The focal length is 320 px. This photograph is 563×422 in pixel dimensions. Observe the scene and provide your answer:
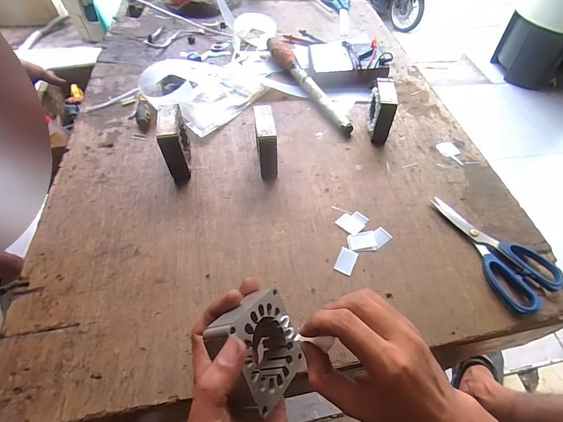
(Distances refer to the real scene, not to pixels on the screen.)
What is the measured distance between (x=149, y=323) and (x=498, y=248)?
42.4cm

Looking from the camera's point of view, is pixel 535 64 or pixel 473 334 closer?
pixel 473 334

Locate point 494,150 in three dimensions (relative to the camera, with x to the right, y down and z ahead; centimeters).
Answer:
(106.2, -30.2, 149.3)

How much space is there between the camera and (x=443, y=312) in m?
0.346

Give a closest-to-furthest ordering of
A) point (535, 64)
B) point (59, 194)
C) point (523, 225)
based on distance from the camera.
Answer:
1. point (523, 225)
2. point (59, 194)
3. point (535, 64)

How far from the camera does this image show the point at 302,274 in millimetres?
379

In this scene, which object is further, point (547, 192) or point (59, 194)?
point (547, 192)

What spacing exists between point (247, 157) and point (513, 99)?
1.795m

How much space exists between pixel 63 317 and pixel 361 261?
331 millimetres

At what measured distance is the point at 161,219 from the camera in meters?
0.432

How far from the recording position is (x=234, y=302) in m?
0.269

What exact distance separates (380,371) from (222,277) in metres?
0.216

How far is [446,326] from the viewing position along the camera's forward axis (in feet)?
1.101

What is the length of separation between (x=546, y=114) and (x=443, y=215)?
178.4cm

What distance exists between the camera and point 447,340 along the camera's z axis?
0.328 metres

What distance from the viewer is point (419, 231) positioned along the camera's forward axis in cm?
41.4

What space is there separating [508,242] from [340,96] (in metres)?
0.377

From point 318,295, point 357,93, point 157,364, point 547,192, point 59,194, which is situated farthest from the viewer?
point 547,192

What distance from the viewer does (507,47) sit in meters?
1.893

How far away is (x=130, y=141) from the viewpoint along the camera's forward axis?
52.2cm

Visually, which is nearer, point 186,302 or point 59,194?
point 186,302

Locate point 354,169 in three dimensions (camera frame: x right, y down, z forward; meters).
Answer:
(0.113, -0.063, 0.481)

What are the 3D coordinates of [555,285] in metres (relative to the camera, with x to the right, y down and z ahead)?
(0.326, 0.088, 0.350)
